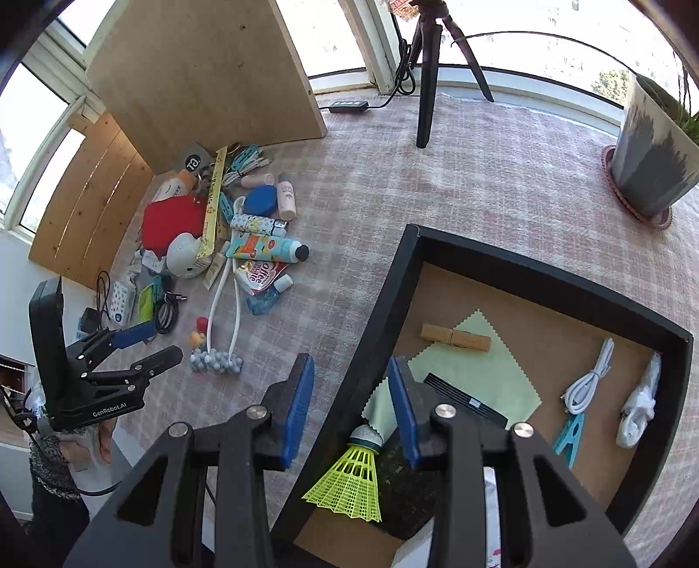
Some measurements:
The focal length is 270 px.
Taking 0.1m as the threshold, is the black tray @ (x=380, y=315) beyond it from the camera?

Yes.

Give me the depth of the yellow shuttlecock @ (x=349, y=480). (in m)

0.156m.

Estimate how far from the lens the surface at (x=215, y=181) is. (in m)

0.350m.

